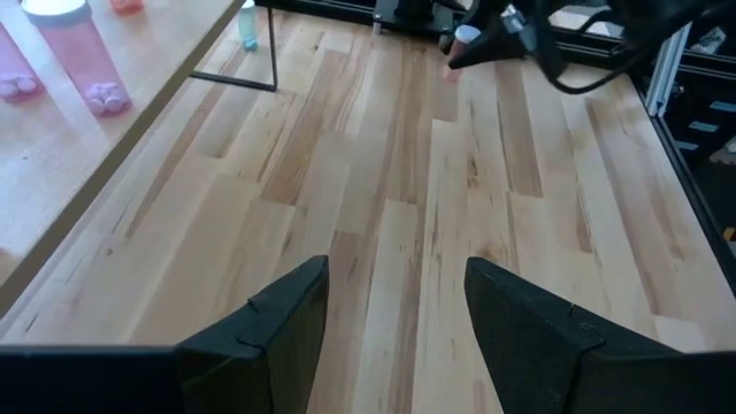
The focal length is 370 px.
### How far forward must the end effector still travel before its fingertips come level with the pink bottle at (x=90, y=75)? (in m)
Approximately 0.123 meters

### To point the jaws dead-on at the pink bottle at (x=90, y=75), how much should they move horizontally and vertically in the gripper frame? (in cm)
Left 16.8 centimeters, up 5.6 centimeters

